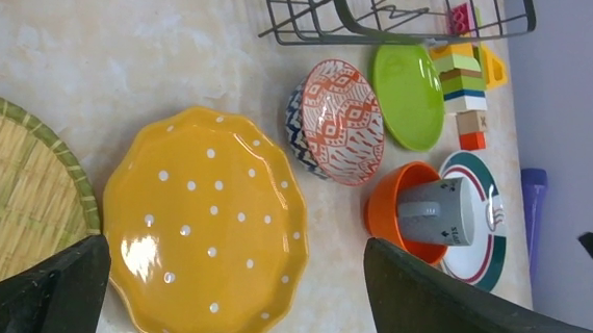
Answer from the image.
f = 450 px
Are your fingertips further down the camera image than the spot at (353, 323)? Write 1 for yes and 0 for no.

0

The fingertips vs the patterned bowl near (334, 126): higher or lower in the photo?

lower

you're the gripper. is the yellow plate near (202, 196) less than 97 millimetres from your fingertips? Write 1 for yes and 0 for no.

0

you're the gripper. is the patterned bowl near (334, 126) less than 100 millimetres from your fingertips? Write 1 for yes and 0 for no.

0

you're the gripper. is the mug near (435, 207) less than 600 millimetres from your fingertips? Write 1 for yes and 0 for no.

1

